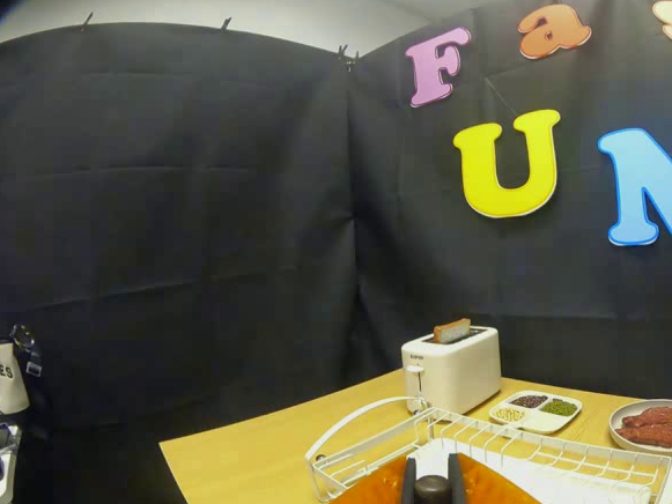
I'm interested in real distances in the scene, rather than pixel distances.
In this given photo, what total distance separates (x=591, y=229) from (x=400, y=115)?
0.851m

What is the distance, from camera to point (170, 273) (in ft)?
3.498

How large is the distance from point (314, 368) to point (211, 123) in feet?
3.308

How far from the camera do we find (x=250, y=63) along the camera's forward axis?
1262 millimetres

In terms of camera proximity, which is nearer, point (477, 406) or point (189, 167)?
point (477, 406)

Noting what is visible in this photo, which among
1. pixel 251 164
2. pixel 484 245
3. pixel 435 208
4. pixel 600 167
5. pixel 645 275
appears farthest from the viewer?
pixel 251 164

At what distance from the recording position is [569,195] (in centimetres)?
77.3

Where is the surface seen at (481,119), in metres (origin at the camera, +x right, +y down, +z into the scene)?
(0.402, -0.470, 1.015)

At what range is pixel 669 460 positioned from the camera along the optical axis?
221mm

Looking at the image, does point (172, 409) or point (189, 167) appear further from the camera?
point (189, 167)

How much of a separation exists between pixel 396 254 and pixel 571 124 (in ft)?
2.284

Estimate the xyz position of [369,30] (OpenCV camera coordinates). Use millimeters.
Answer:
(77, -1435, 1789)

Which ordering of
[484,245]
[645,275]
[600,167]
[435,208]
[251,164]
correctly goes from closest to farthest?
[645,275] → [600,167] → [484,245] → [435,208] → [251,164]

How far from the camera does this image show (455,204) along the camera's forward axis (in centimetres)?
104.8

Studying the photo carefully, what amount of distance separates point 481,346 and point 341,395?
1.188ft

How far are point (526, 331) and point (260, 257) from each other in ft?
2.711

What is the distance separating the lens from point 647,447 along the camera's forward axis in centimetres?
33.2

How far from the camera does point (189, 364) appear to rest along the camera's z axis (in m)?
1.044

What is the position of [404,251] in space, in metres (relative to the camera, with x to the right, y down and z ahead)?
(0.212, -0.003, 1.177)

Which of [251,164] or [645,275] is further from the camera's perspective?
[251,164]

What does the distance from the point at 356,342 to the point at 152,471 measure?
0.894m

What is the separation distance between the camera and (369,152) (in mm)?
1343

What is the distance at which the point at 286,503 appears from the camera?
390mm
